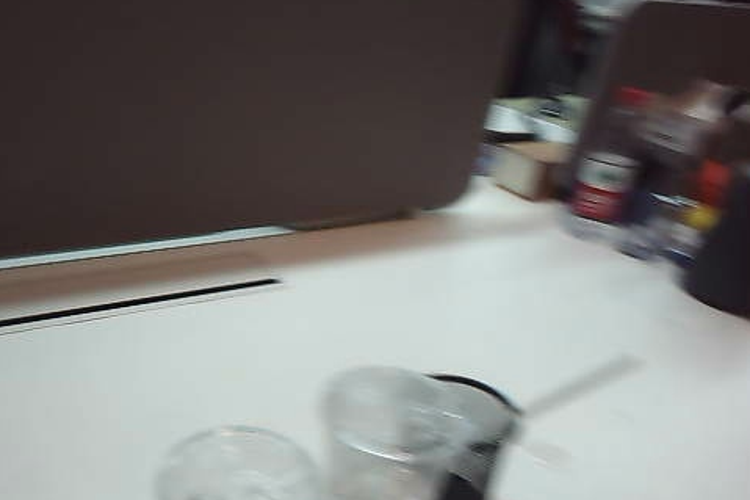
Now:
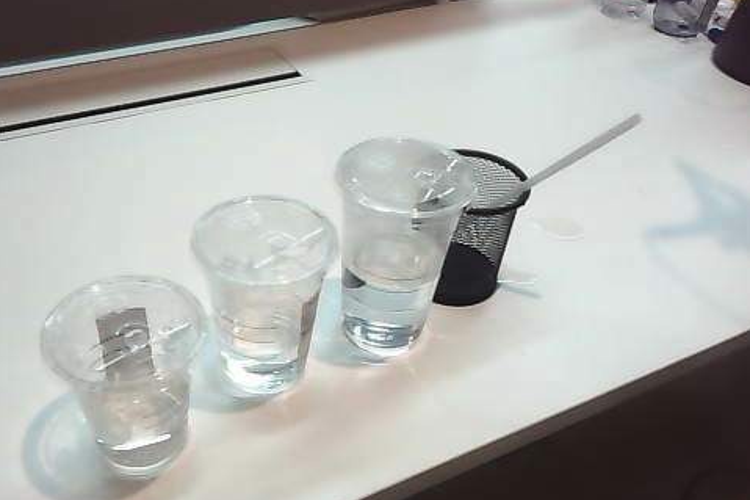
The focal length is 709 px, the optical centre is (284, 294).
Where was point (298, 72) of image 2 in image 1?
[273, 279]
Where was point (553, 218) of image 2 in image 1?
[542, 445]
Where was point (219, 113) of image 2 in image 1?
[195, 317]
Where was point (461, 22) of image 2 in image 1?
[433, 237]
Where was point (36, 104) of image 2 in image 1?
[7, 302]
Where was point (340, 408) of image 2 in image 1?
out of view
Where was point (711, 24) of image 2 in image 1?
[667, 246]
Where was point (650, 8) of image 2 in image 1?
[614, 231]
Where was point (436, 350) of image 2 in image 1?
out of view
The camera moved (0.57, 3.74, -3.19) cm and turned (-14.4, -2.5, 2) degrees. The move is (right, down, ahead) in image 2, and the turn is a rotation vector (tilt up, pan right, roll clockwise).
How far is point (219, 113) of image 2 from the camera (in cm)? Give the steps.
Same point in image 1: (195, 317)
Lens distortion: small
Without the rotation = (195, 317) rotated by (14.4, 2.5, -2) degrees = (222, 139)
Disparity in y = 139 - 113 = 26 px
Pixels from centre = 139 - 294 = -155 px
Depth = (focal length * move down - pixels from centre * move ahead) / disparity = (709 * 3.74 - (-155) * (-3.19)) / 26 = (2651.66 - 494.45) / 26 = 2157.21 / 26 = 83.0 cm
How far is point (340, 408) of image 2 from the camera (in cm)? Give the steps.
Same point in image 1: out of view, so can't triangulate
Depth: about 51.4 cm
